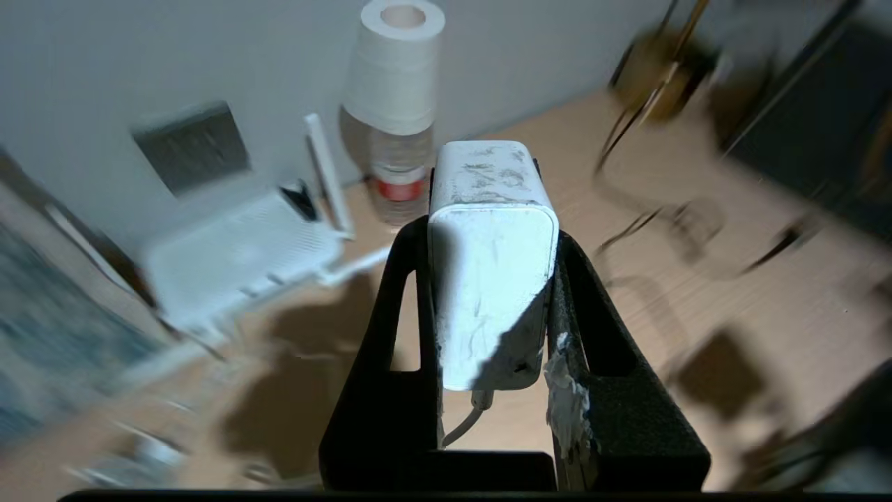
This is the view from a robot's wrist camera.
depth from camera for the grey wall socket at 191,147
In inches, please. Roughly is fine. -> The camera is 18 inches from the grey wall socket at 191,147.
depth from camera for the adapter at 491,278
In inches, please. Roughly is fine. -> The camera is 4 inches from the adapter at 491,278.
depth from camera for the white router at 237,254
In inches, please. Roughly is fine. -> The camera is 21 inches from the white router at 237,254.
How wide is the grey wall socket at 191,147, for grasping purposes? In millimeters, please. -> 92 millimeters, roughly.
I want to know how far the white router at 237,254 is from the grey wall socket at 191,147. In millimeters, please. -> Straight line: 136 millimeters.
